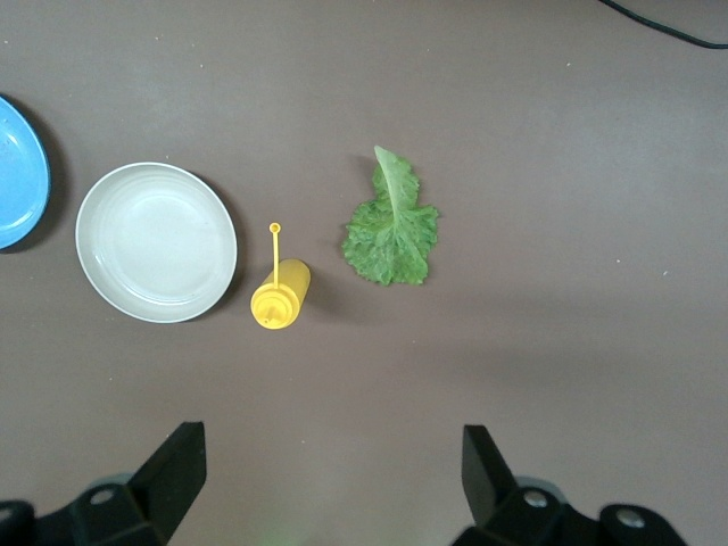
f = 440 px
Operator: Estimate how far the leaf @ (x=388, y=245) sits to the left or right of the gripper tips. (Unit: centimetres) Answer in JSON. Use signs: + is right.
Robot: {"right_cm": 4.1}
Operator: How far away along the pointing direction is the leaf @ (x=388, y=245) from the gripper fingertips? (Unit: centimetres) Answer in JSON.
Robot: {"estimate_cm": 38.7}
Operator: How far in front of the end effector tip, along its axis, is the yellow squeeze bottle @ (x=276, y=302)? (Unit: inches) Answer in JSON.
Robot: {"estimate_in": 10.2}
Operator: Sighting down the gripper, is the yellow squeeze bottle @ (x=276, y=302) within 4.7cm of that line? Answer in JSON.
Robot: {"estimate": false}
